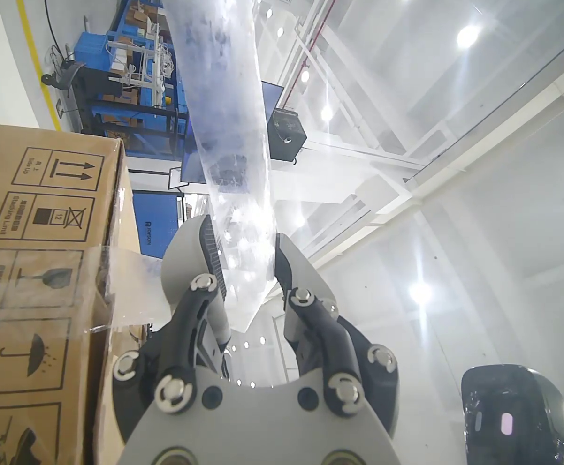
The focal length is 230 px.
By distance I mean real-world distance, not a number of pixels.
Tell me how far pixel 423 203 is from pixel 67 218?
5.983 m

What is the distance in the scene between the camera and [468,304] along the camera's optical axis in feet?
14.261

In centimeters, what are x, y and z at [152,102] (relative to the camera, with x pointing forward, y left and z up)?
(218.1, 132.6, 134.3)

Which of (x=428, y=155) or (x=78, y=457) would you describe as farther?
(x=428, y=155)

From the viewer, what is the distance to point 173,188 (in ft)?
10.648

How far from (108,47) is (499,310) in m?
6.931

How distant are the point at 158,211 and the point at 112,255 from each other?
372.0cm

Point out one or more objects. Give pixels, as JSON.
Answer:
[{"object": "tape strip", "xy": [223, 106]}]

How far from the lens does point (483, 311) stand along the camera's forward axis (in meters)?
4.184

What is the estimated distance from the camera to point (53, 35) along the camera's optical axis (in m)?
1.372

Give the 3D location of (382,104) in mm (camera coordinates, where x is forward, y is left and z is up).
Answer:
(4630, -2008, 2552)

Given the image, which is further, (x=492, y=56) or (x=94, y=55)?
(x=492, y=56)

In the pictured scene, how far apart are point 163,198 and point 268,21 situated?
4605mm

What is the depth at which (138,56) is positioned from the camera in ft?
7.956

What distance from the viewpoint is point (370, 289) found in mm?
5687

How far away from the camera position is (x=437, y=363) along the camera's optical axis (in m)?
4.496

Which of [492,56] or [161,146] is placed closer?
[161,146]

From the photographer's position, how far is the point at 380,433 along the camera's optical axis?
0.052 metres
